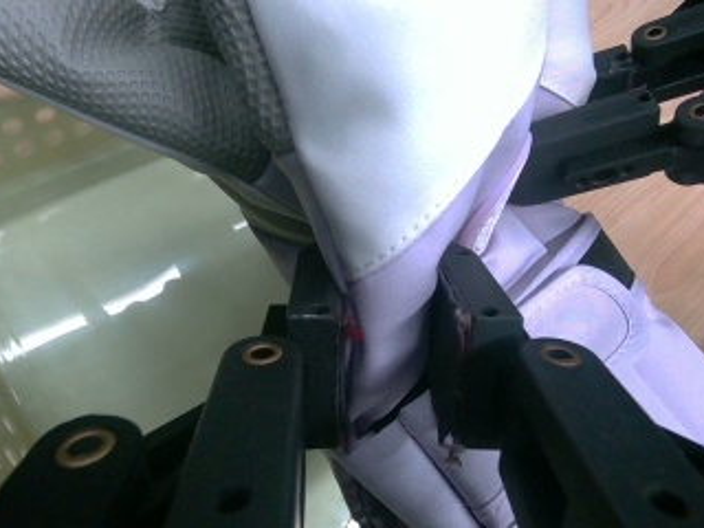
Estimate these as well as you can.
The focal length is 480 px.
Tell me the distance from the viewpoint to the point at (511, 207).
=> 133 millimetres
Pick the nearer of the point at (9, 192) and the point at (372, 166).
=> the point at (372, 166)
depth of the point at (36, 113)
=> 219 millimetres
